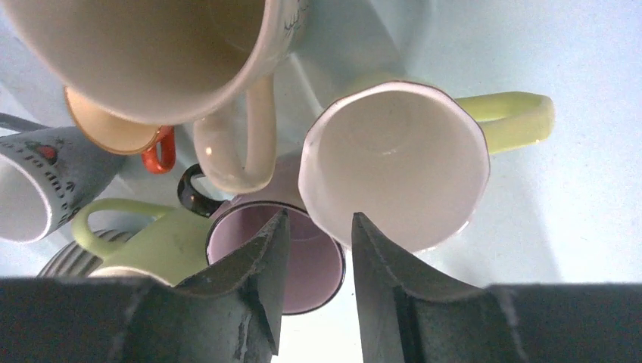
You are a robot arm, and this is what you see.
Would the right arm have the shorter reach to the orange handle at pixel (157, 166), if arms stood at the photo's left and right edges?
No.
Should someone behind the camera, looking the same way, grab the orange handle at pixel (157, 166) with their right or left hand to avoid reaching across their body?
Left.
